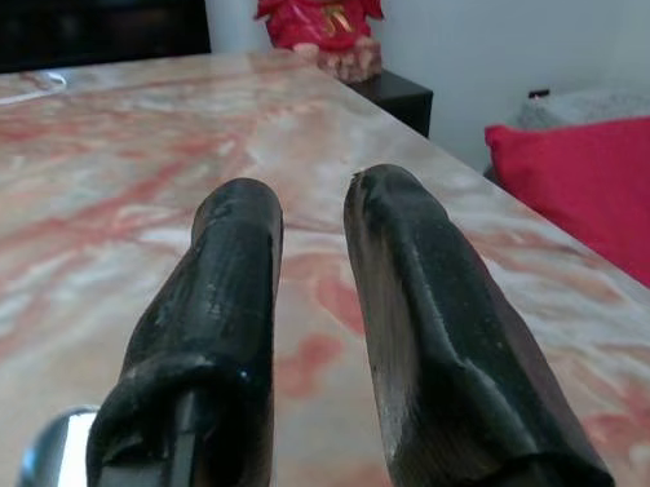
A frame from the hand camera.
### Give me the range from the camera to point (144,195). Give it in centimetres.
That's 40.0 cm.

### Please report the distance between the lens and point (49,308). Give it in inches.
About 11.2 in.

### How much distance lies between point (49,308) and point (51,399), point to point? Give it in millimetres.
Somewhere around 71 mm.

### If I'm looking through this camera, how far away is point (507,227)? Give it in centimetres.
35.4 cm.

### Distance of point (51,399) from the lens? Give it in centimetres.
22.9 cm from the camera.

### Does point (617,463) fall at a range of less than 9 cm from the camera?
no

